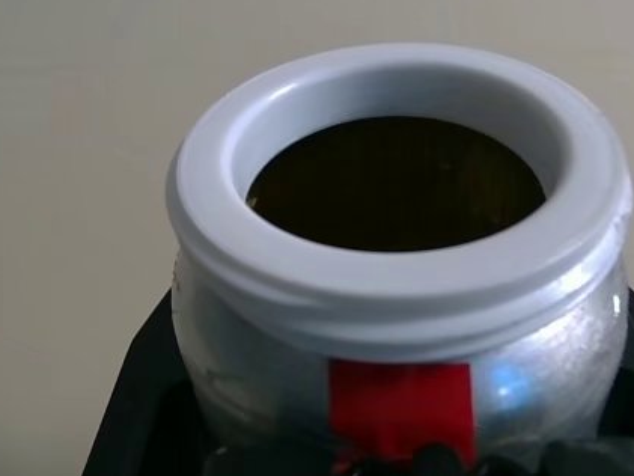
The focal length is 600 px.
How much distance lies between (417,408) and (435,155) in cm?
4.1

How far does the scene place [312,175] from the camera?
94 millimetres

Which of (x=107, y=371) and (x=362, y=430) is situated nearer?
(x=362, y=430)

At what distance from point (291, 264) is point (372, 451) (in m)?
0.022

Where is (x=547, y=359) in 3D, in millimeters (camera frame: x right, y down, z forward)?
(27, 14, 68)

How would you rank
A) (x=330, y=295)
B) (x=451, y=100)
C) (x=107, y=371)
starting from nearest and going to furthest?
(x=330, y=295), (x=451, y=100), (x=107, y=371)

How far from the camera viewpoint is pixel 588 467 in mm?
61

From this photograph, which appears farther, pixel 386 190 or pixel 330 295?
pixel 386 190

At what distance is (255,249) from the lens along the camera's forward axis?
0.063 m

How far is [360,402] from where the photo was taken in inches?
2.50

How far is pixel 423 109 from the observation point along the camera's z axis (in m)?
0.086

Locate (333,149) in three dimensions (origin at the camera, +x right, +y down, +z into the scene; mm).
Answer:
(3, -14, 91)

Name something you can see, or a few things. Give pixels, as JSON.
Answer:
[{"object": "bottle", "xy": [399, 283]}]

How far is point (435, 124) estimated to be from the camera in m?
0.087

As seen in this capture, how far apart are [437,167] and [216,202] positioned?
0.122 feet

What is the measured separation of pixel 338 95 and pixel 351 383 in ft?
0.140

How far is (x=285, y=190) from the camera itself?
9.5 cm

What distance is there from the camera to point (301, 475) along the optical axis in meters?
0.063
